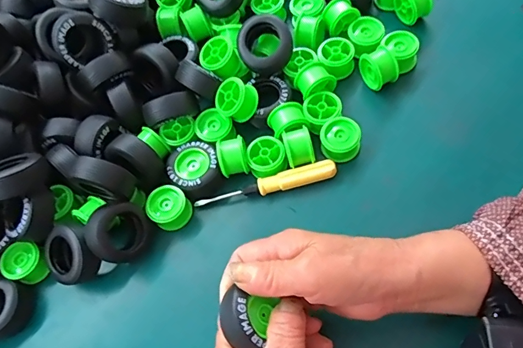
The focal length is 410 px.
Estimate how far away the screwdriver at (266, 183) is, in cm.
35.2
